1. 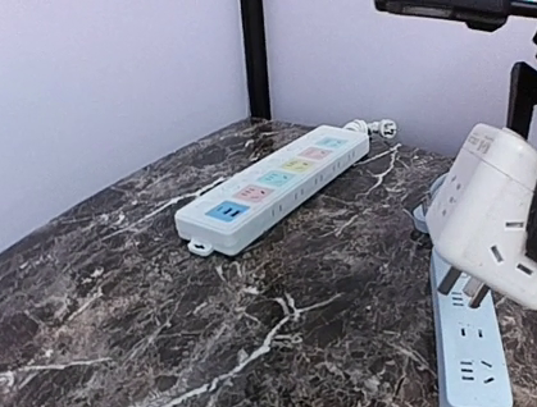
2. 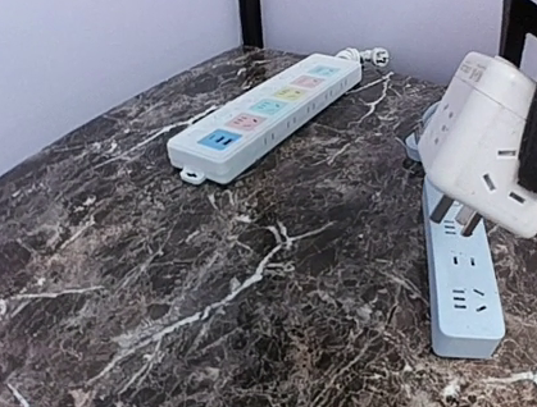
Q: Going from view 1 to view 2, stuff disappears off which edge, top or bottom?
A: Top
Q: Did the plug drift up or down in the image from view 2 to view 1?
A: Down
